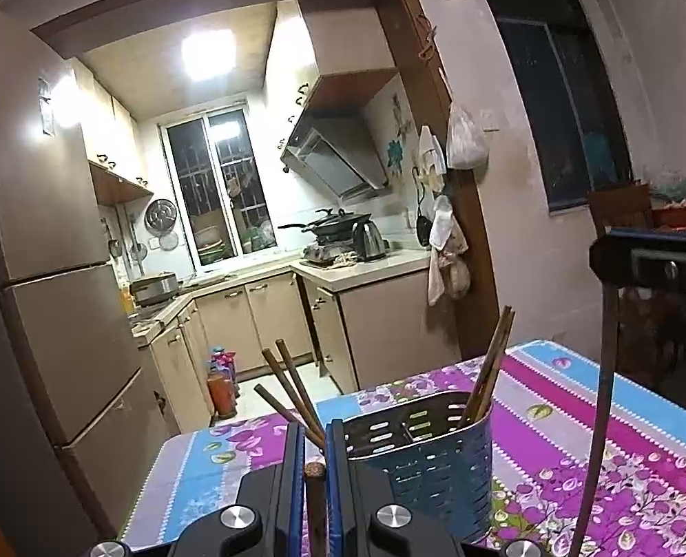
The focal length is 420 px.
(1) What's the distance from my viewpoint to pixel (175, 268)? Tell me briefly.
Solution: It's 11.0 ft away.
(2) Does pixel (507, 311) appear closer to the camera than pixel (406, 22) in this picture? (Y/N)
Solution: Y.
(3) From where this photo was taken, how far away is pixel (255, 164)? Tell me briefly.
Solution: I'd estimate 11.9 ft.
